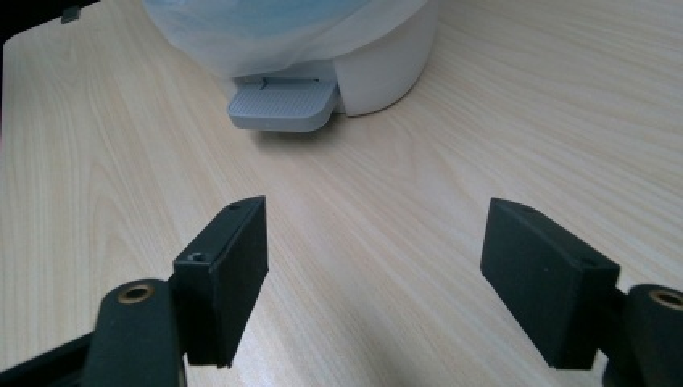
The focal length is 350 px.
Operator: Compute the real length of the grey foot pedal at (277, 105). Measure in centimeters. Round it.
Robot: 7 cm
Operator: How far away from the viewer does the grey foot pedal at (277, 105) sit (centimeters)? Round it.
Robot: 21 cm
